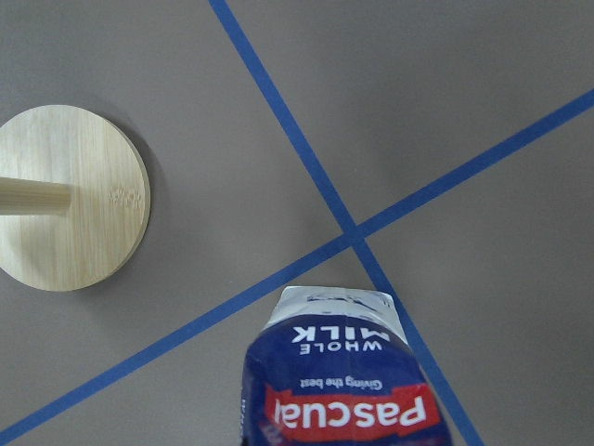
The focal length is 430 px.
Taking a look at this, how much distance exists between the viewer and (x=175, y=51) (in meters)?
0.30

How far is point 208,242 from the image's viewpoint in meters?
0.30

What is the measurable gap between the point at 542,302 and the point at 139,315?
0.901 ft

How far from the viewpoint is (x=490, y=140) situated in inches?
11.21

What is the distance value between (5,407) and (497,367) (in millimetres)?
352

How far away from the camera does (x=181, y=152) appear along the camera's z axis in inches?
11.80

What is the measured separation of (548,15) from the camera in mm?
280

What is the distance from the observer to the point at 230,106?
0.972ft

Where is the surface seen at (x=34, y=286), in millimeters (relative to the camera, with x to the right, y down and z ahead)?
(-181, 42, 296)

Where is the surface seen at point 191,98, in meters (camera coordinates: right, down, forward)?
(-0.073, -0.087, 0.298)

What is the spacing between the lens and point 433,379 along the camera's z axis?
29.3cm

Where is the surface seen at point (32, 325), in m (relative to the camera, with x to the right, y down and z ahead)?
(-0.191, 0.072, 0.311)

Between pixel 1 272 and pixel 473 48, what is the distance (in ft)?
1.20

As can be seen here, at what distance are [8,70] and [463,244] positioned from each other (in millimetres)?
341

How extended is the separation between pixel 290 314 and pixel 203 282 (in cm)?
11.6

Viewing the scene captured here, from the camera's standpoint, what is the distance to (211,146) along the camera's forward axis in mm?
298

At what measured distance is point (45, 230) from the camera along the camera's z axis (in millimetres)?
294

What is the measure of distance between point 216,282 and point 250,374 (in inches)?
6.08
